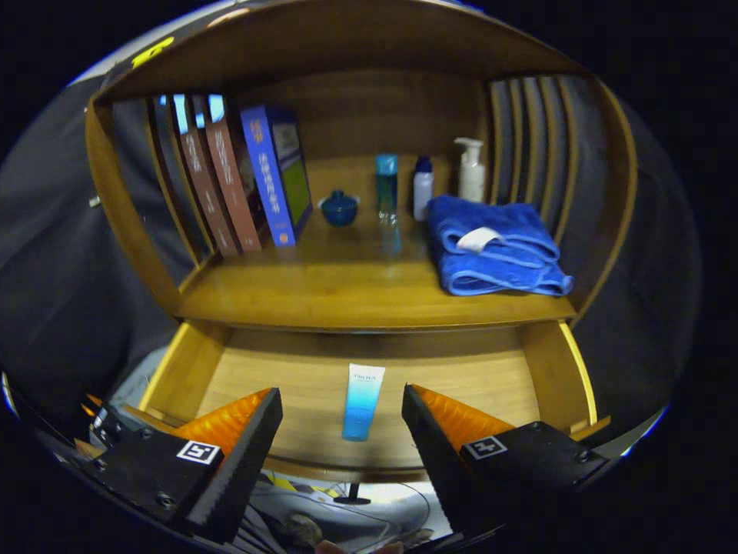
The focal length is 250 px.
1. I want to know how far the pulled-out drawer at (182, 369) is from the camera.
24.2 centimetres
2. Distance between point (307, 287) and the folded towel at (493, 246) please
23.1 centimetres
